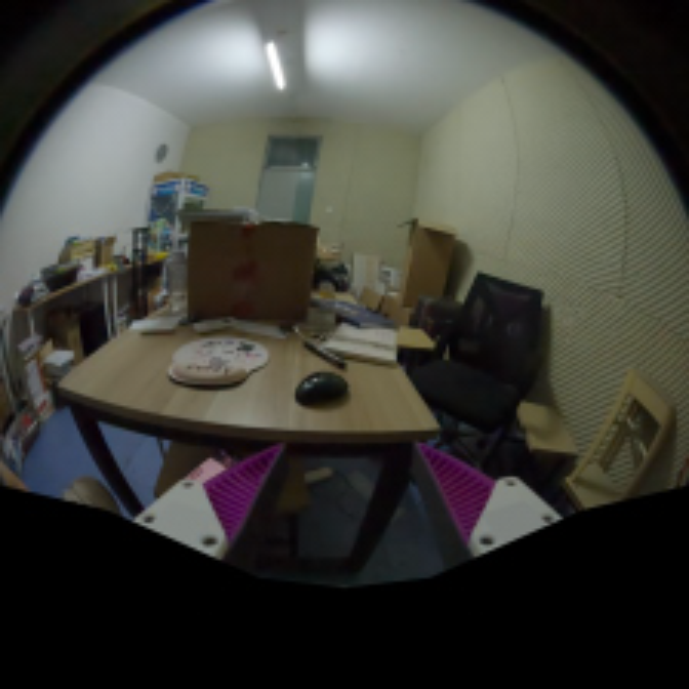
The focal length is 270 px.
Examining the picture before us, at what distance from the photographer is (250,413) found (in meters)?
0.41

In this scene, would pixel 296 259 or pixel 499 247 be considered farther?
pixel 499 247

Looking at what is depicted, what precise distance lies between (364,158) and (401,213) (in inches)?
43.30

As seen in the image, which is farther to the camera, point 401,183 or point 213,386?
point 401,183

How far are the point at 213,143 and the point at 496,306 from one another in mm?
4746

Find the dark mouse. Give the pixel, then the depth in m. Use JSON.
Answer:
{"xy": [321, 389], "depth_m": 0.467}

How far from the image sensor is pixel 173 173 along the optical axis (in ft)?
8.90

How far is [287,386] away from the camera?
506mm

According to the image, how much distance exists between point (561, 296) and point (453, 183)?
6.639 feet

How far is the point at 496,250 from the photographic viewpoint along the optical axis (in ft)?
5.76

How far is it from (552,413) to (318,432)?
132.8 cm

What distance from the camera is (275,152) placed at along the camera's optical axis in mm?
3344

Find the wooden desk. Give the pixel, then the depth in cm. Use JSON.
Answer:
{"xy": [186, 401], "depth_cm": 39.9}

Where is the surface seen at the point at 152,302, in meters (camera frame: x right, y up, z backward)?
(-2.241, 0.475, -2.508)

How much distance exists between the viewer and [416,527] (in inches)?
35.84

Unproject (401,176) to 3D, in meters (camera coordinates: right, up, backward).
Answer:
(0.902, 2.666, -3.633)

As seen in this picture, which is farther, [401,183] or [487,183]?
[401,183]

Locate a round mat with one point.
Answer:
(219,361)

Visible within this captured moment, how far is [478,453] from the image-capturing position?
1.38 m

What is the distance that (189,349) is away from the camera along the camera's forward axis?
1.907ft
